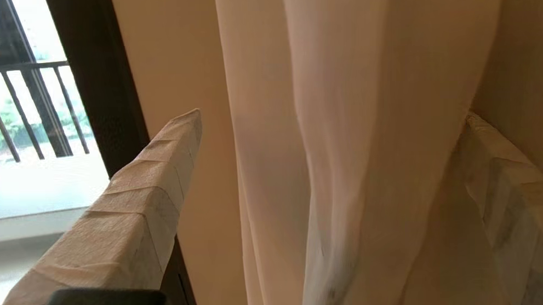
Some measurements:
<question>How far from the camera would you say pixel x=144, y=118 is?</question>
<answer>41.0 cm</answer>
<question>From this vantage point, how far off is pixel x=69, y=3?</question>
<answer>35.5 cm</answer>
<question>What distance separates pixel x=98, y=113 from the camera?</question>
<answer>41.2 cm</answer>
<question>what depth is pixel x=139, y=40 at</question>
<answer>36.3 cm</answer>
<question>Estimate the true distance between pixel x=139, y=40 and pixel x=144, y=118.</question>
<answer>8.8 cm</answer>
